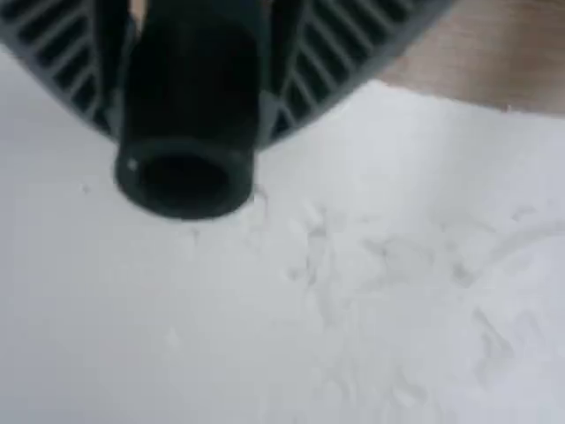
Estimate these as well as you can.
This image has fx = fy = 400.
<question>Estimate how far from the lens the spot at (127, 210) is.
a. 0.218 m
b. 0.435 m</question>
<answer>a. 0.218 m</answer>
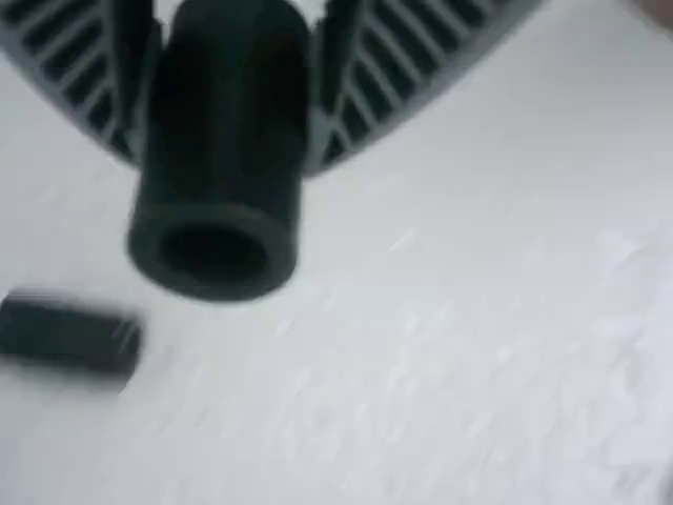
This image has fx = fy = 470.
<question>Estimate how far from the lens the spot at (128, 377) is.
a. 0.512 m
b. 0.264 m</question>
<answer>b. 0.264 m</answer>
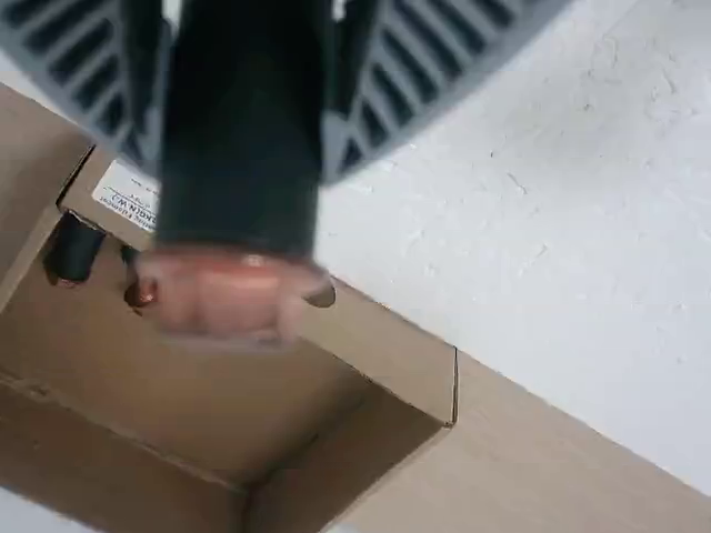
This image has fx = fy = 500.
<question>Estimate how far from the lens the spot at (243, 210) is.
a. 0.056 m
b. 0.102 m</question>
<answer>a. 0.056 m</answer>
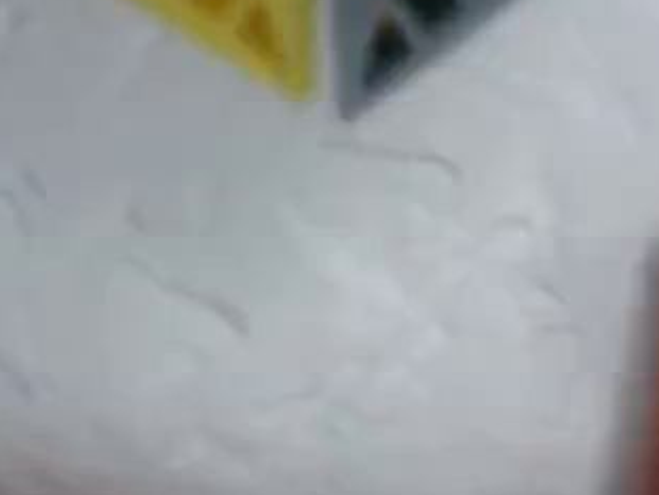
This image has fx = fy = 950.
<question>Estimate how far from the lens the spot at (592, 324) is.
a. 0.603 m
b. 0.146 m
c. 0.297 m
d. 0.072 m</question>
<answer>b. 0.146 m</answer>
